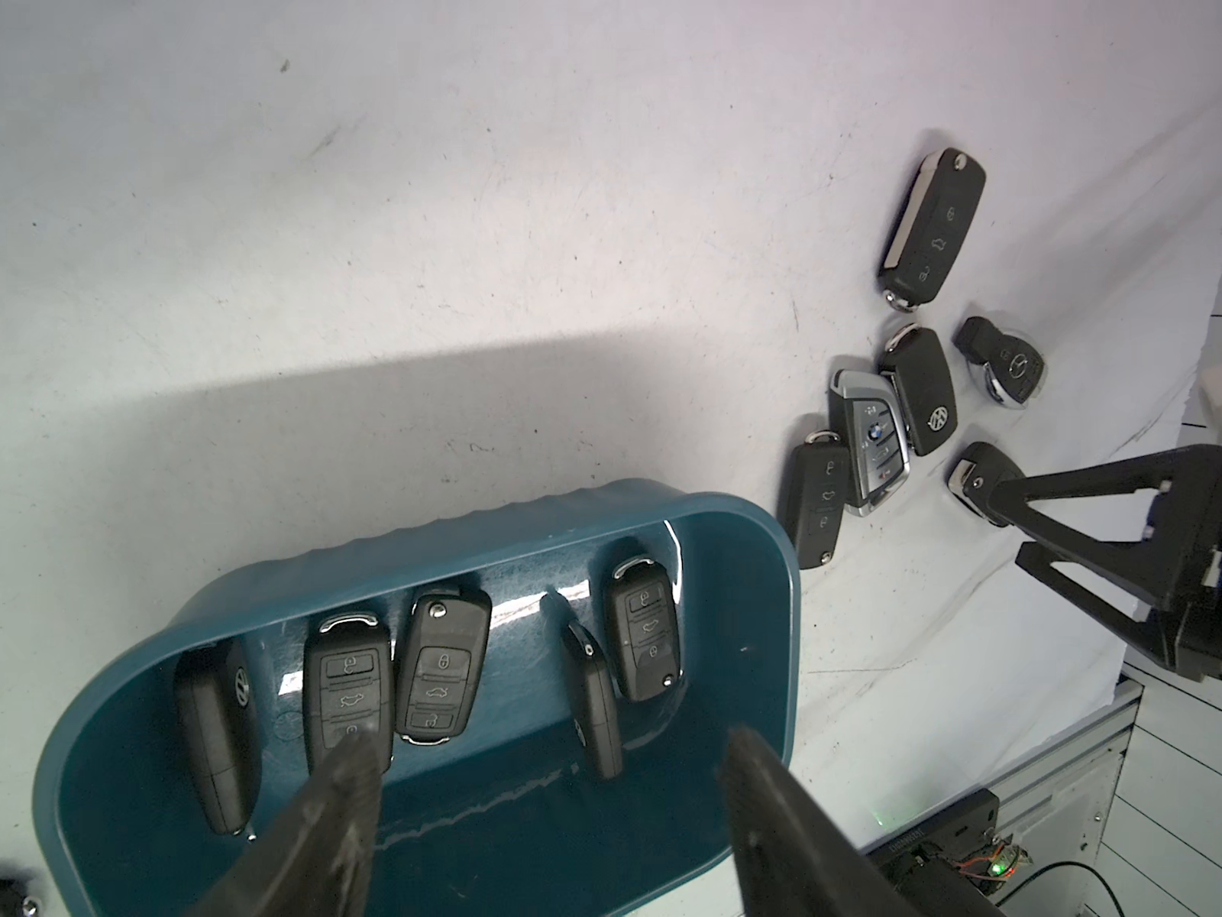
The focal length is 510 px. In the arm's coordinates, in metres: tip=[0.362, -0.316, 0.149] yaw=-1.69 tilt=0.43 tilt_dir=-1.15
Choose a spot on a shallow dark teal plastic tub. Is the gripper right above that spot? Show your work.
Shallow dark teal plastic tub: pixel (505, 835)
Where the gripper would land: (423, 514)
Error right in the image ≈ 0.024 m
Error up in the image ≈ -0.137 m
Image right, in the arm's axes = (cos(yaw), sin(yaw)) = (cos(-1.69), sin(-1.69)) = (-0.119, -0.993)
Image up, in the arm's axes = (-sin(yaw), cos(yaw)) = (0.993, -0.119)
Move = error right × image right + error up × image up = 0.024 × (-0.119, -0.993) + (-0.137) × (0.993, -0.119) = (-0.139, -0.008) m
Target = tip + move = (0.362, -0.316) + (-0.139, -0.008) = (0.223, -0.324) m
Distance to move = √((-0.139)² + (-0.008)²) = 0.139 m
Lined up (within 0.02 m)? 0.139 ≥ 0.02, so no
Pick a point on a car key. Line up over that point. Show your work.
Car key: pixel (948, 186)
Where the gripper would land: (423, 514)
Error right in the image ≈ 0.243 m
Error up in the image ≈ 0.126 m
Image right, in the arm's axes = (cos(yaw), sin(yaw)) = (cos(-1.69), sin(-1.69)) = (-0.119, -0.993)
Image up, in the arm's axes = (-sin(yaw), cos(yaw)) = (0.993, -0.119)
Move = error right × image right + error up × image up = 0.243 × (-0.119, -0.993) + 0.126 × (0.993, -0.119) = (0.096, -0.256) m
Target = tip + move = (0.362, -0.316) + (0.096, -0.256) = (0.458, -0.572) m
Distance to move = √(0.096² + (-0.256)²) = 0.273 m
Lined up to begin with (within 0.02 m)? 0.273 ≥ 0.02, so no
